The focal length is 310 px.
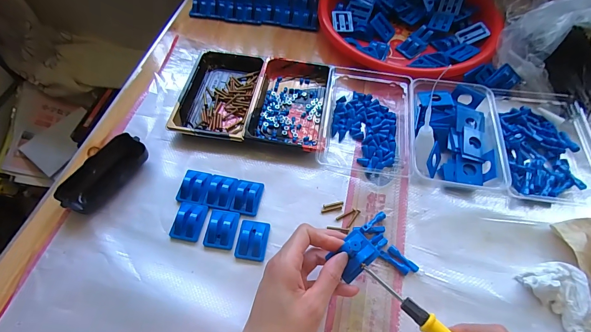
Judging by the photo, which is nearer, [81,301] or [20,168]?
[81,301]

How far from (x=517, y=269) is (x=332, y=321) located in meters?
0.217

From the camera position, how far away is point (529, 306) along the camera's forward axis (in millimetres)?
325

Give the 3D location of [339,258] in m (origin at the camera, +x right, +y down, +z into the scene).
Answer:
(0.042, 0.088, 0.288)

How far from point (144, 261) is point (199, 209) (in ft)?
0.268

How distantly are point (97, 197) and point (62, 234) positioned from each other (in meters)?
0.055

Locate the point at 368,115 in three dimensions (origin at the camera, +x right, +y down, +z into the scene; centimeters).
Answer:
(10.7, -7.4, 45.0)

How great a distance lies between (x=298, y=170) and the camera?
406mm

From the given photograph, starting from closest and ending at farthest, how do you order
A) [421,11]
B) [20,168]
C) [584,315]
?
[584,315]
[421,11]
[20,168]

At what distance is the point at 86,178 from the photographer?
0.390m

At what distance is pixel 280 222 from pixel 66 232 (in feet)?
0.840

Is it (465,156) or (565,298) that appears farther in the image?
(465,156)

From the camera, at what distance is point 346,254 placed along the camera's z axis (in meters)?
0.292

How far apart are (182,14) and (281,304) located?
55.7 cm

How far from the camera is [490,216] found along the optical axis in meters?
0.374

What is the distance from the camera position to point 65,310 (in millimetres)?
321

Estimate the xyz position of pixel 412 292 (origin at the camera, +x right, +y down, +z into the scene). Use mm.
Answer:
(126, 136, 330)

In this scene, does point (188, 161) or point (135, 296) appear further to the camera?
point (188, 161)

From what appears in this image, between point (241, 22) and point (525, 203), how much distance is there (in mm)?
538

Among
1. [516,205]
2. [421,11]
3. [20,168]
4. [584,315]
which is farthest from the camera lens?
[20,168]

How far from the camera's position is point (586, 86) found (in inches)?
17.68

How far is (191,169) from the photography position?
0.408 metres

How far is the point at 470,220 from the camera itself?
374 mm
